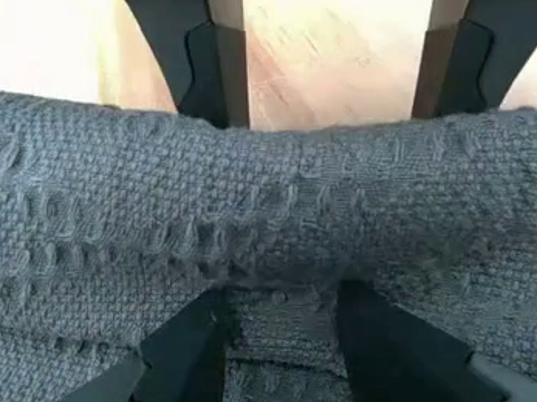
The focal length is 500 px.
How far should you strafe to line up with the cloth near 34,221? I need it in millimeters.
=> 59 millimeters to the left
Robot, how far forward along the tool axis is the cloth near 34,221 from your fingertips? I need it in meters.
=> 0.013 meters
